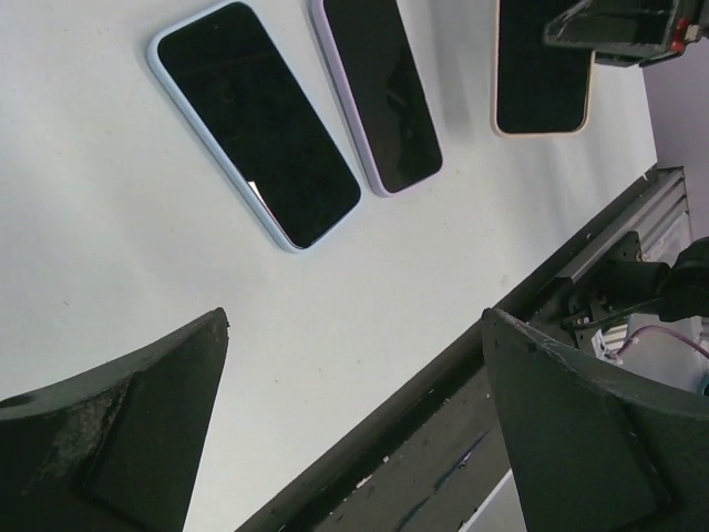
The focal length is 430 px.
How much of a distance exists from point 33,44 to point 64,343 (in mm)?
148

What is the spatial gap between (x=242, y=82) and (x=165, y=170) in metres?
0.07

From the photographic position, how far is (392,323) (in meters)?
0.35

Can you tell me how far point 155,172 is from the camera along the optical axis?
244 millimetres

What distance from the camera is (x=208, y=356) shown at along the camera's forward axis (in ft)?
0.43

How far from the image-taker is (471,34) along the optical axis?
1.300 feet

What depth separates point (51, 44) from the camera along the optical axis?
215mm

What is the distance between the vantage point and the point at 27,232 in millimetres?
210

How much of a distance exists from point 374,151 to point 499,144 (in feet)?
0.55

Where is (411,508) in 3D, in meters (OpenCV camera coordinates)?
(0.045, 0.201, 0.362)

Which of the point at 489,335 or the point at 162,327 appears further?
the point at 162,327

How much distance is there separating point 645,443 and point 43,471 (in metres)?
0.09

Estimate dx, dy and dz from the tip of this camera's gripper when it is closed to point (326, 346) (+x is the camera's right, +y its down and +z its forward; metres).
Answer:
(-0.021, 0.038, 0.164)

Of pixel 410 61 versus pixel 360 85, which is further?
pixel 410 61

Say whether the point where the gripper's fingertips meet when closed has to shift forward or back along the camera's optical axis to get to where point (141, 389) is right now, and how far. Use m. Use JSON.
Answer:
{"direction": "back", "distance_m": 0.058}

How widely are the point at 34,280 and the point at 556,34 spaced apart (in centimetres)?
37.0

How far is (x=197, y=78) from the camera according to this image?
0.805 ft

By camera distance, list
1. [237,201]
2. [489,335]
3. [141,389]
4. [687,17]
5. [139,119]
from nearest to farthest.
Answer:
[141,389] < [489,335] < [139,119] < [237,201] < [687,17]

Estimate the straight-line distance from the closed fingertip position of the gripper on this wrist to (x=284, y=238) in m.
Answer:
0.15

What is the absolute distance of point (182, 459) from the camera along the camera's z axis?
111mm

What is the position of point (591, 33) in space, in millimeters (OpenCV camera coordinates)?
(170, -172, 313)

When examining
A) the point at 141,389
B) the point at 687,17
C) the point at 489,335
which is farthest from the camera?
the point at 687,17

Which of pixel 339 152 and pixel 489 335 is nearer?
pixel 489 335

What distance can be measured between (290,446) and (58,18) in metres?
0.28

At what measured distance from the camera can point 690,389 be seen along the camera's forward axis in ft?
2.41

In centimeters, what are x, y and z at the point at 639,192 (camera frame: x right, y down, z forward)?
(41.6, -11.4, 63.4)

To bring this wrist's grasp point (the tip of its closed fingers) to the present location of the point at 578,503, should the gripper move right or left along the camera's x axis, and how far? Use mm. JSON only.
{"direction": "right", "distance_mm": 46}
